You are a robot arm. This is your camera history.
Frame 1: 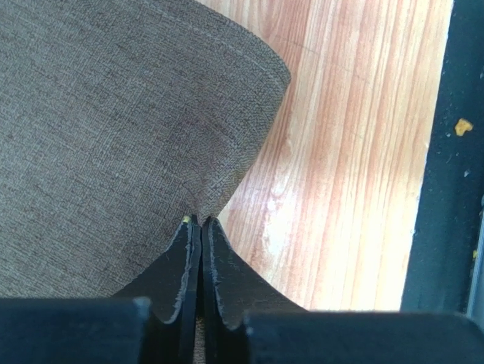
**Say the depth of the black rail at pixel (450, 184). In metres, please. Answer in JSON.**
{"result_m": 0.184}

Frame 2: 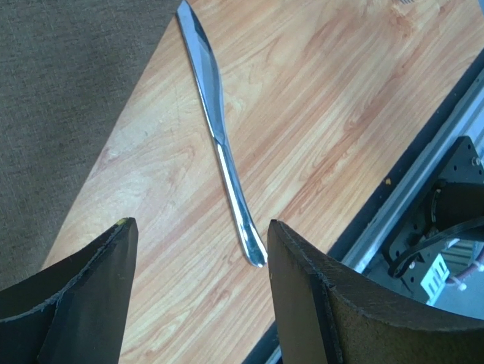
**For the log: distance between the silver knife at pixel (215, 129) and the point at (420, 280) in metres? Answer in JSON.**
{"result_m": 0.304}

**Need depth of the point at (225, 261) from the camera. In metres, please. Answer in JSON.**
{"result_m": 0.326}

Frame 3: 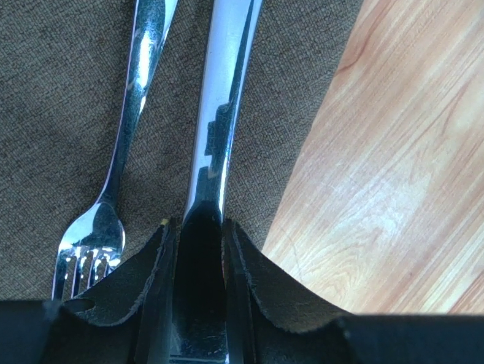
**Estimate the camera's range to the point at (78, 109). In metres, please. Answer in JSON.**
{"result_m": 0.123}

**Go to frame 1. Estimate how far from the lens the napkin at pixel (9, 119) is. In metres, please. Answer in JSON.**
{"result_m": 0.146}

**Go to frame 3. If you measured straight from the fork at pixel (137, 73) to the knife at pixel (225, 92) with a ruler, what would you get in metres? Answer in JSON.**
{"result_m": 0.029}

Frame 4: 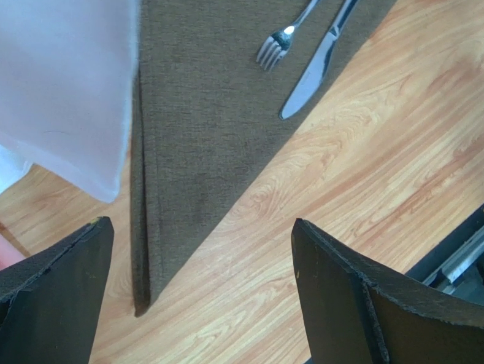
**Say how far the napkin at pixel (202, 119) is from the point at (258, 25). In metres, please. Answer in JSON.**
{"result_m": 0.112}

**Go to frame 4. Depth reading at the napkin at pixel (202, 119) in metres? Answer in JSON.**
{"result_m": 0.356}

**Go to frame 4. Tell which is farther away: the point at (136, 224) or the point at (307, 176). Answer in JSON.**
{"result": "point at (307, 176)"}

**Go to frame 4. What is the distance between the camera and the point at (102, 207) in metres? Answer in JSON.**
{"result_m": 0.317}

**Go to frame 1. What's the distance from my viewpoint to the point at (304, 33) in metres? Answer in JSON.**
{"result_m": 0.163}

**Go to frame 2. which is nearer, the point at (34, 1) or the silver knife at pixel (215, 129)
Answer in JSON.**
{"result": "point at (34, 1)"}

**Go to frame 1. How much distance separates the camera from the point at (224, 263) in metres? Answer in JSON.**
{"result_m": 0.098}

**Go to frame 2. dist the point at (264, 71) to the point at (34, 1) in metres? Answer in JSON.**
{"result_m": 0.184}

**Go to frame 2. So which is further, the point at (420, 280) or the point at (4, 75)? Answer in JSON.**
{"result": "point at (420, 280)"}

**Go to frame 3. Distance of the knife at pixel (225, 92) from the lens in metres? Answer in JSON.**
{"result_m": 0.129}

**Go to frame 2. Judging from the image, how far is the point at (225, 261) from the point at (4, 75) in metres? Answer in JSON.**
{"result_m": 0.208}

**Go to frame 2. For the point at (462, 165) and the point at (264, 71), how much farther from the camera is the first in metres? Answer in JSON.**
{"result_m": 0.159}

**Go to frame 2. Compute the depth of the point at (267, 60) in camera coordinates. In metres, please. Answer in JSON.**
{"result_m": 0.345}

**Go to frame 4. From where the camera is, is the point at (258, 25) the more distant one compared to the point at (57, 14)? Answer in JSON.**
{"result": true}

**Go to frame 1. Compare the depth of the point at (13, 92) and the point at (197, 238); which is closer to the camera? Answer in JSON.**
{"result": "point at (197, 238)"}

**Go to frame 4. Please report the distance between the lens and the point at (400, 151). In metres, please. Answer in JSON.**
{"result_m": 0.465}

